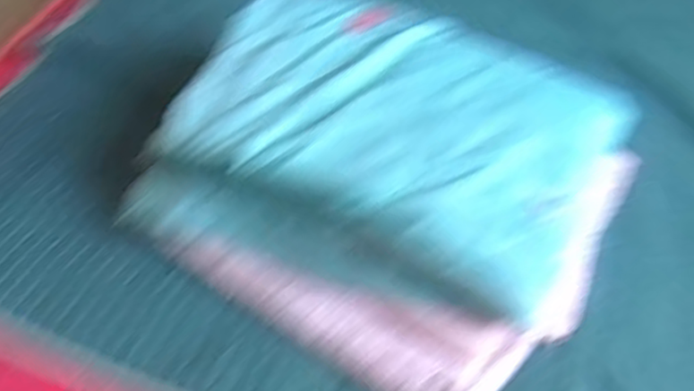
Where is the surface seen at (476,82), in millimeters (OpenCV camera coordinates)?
(146, -126, 802)

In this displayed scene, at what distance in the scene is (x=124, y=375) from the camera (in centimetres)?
73.9

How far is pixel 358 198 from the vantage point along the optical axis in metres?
0.73

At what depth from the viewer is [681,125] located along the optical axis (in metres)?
0.97

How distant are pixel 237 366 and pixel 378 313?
6.29 inches

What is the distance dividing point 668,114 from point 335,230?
0.51 metres

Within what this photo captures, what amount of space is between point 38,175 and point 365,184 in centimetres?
46.4

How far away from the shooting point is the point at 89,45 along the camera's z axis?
1161 mm

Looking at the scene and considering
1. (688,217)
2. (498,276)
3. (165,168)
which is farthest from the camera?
(688,217)

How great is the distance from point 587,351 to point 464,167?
0.780 ft

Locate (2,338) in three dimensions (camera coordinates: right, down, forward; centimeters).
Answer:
(-37.7, 15.6, 76.6)

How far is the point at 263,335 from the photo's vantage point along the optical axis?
76.9 cm

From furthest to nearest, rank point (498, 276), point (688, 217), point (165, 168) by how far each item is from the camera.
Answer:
point (688, 217), point (165, 168), point (498, 276)

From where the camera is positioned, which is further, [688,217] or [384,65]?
[688,217]

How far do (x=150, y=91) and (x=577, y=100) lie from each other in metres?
0.58

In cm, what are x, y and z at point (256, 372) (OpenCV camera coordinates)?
(-9.5, 18.5, 74.5)

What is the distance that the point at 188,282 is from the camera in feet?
2.66

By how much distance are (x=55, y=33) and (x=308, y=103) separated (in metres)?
0.60

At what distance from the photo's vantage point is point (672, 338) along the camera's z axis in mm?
788

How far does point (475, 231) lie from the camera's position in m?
0.72

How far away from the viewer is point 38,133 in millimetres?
977

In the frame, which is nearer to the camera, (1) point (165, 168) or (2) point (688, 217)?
(1) point (165, 168)

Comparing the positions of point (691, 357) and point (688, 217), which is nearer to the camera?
point (691, 357)
